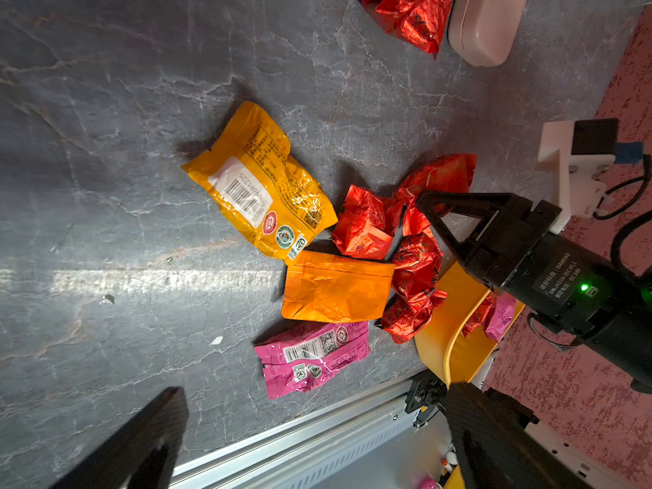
Between the spot at 529,216 and the spot at 224,442, the one that lies farther from the camera is the spot at 224,442.
The spot at 537,94 lies at roughly 40 centimetres from the camera.
Looking through the camera, the spot at 78,274 is about 14 centimetres away.
Of the spot at 25,203 and the spot at 365,331, the lower depth value goes to the spot at 25,203.
The z-distance from the camera to the spot at 238,216 is 16 centimetres.
